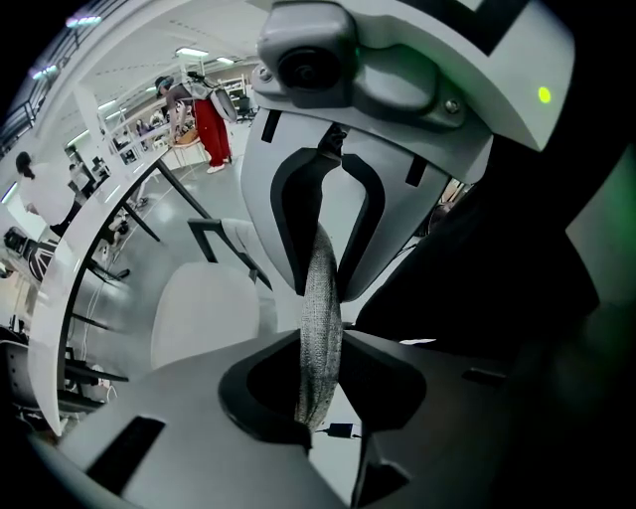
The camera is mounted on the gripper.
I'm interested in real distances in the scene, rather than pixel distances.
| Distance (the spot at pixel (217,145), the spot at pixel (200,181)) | 0.53 metres |
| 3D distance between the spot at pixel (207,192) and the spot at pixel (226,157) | 0.63 metres |
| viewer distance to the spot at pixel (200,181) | 1.59 metres |
